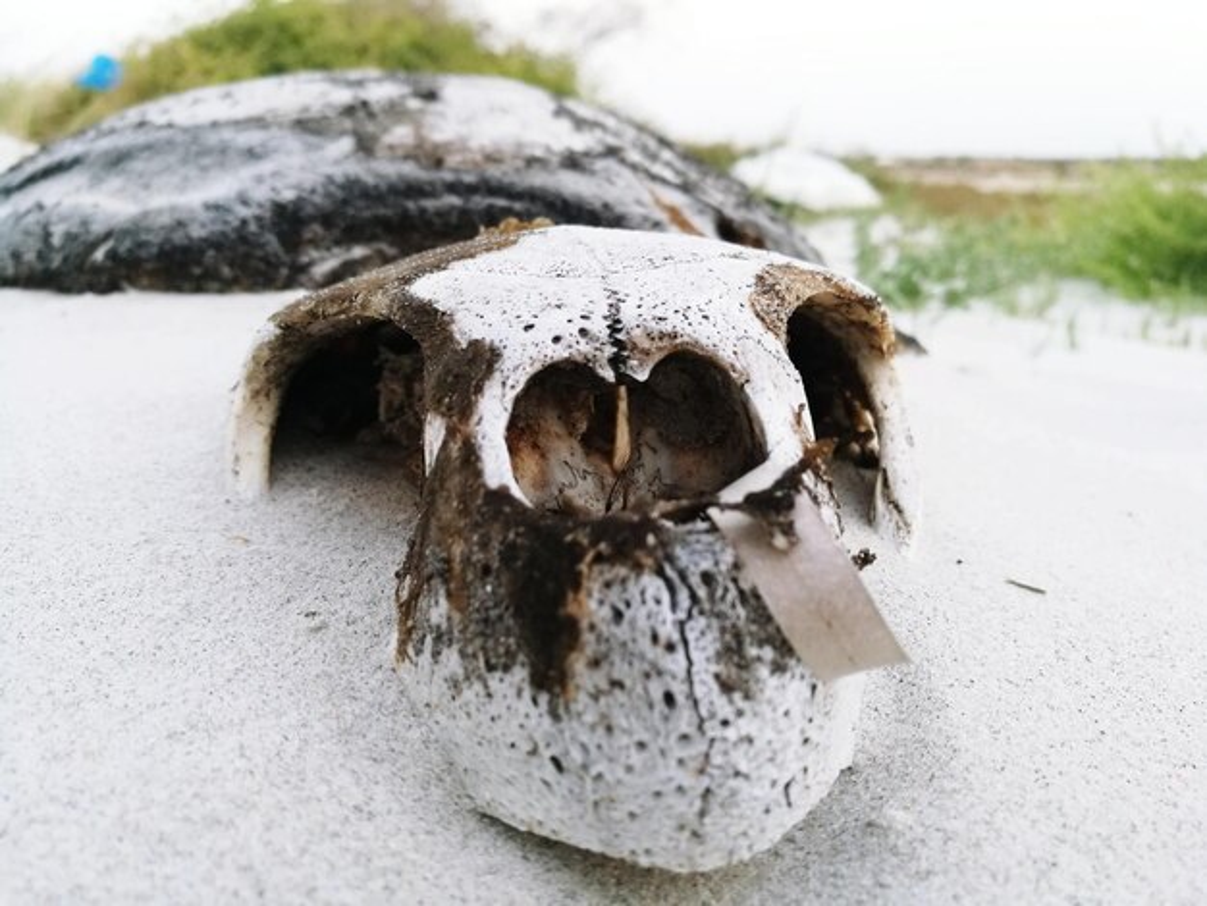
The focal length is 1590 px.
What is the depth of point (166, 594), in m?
0.433
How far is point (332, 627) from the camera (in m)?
0.422
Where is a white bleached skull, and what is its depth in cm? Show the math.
Pixel: (616, 517)
Opposite edges: (529, 234), (720, 864)
Size in pixels = √((720 − 529)² + (864 − 234)²) = 658 px
Real size ≈ 15.1 cm
Distance = focal length × real size / size in pixels = 1590 × 15.1 / 658 = 36.5 cm
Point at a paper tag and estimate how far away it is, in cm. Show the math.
Pixel: (810, 588)
Opposite edges: (727, 488), (874, 667)
Size in pixels = √((874 − 727)² + (667 − 488)²) = 232 px
Real size ≈ 5.0 cm
Distance = focal length × real size / size in pixels = 1590 × 5.0 / 232 = 34.3 cm
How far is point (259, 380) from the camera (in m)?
0.476
